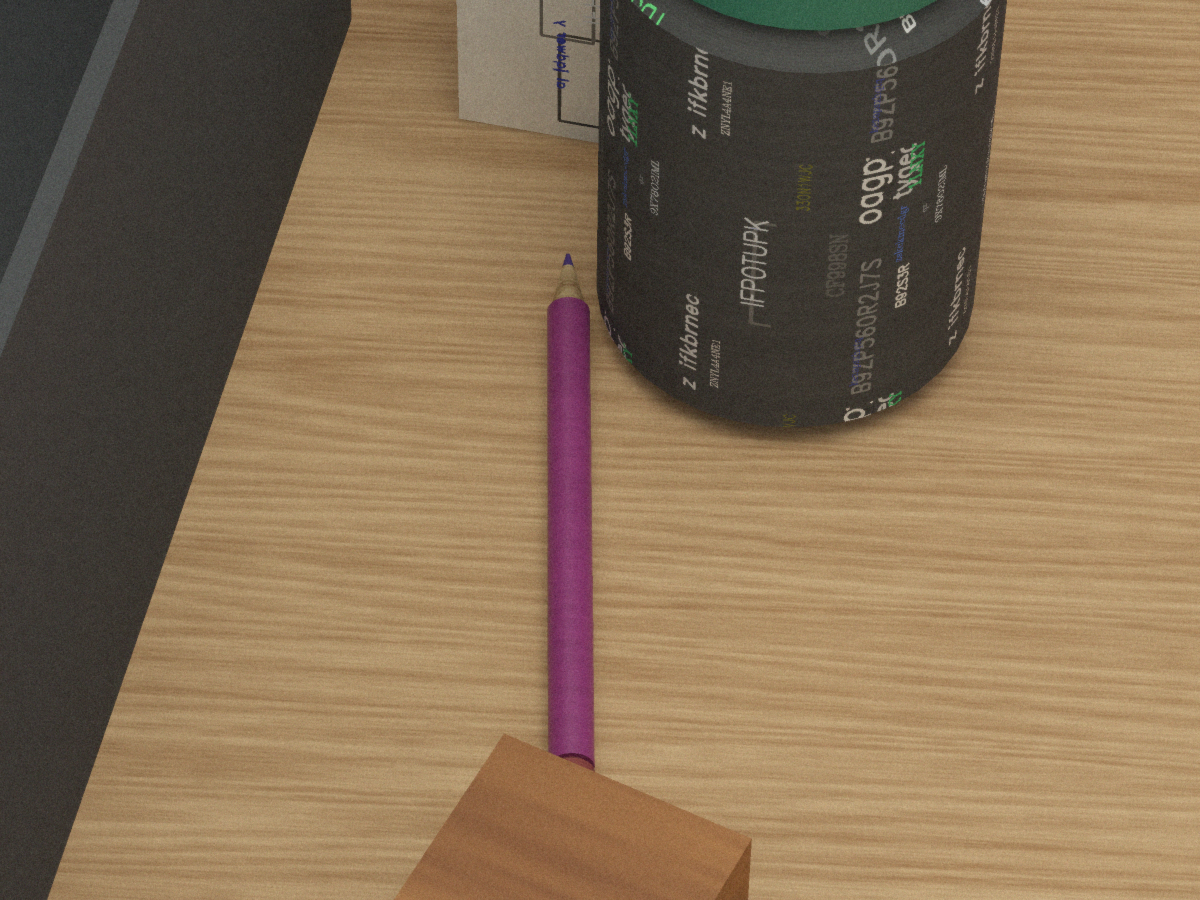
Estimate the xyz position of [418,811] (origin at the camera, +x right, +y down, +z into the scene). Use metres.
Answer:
(-0.030, 0.060, 0.730)

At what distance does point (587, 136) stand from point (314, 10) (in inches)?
2.25

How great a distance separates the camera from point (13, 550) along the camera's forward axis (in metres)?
0.660

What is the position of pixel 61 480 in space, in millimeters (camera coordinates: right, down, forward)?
(-84, 5, 683)

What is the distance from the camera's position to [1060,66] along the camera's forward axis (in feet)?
2.776

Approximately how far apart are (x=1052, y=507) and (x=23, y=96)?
214 millimetres

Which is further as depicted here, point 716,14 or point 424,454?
point 424,454

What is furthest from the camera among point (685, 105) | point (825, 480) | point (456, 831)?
point (825, 480)

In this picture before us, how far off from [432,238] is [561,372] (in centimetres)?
4.7

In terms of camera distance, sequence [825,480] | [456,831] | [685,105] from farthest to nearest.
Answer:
[825,480] → [685,105] → [456,831]

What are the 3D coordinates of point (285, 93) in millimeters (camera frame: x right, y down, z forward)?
(-58, -65, 803)

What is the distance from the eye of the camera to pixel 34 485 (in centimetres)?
66.7

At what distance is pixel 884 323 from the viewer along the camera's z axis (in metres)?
0.763

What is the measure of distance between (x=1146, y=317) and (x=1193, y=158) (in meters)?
0.043

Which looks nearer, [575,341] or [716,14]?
[716,14]

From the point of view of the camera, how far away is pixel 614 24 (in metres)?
0.733

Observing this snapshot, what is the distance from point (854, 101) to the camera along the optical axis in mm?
717

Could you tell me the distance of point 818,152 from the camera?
725 mm

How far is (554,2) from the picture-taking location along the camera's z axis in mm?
805

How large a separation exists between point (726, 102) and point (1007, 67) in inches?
5.50

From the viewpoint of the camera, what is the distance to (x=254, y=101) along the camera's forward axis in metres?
0.778

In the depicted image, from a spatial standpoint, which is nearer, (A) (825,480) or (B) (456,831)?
(B) (456,831)
